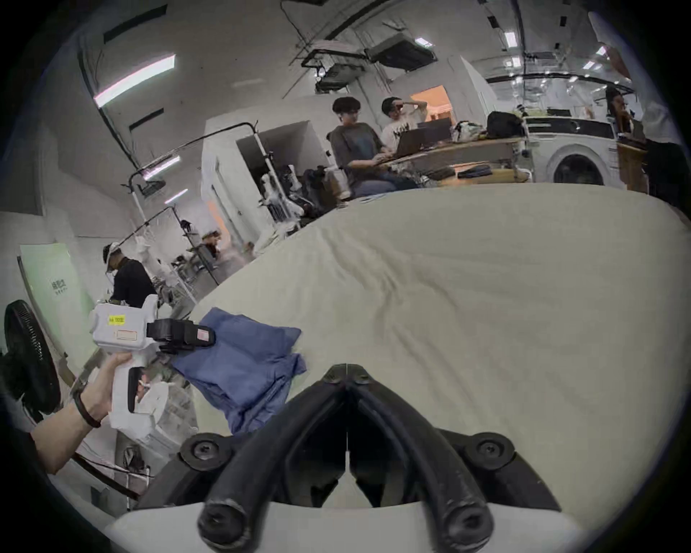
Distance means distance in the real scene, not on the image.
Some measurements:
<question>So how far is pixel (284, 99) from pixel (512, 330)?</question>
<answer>5.6 meters</answer>
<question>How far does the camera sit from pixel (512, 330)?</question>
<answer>0.2 meters</answer>
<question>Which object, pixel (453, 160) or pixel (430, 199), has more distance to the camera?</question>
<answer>pixel (453, 160)</answer>
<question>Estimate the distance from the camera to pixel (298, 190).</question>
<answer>3.1 meters</answer>
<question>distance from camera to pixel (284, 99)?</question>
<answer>3.5 meters</answer>
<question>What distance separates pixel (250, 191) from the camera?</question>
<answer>3.6 meters</answer>
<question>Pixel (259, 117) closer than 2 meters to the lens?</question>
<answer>no</answer>
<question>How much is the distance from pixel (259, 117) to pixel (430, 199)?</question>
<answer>4.7 meters</answer>
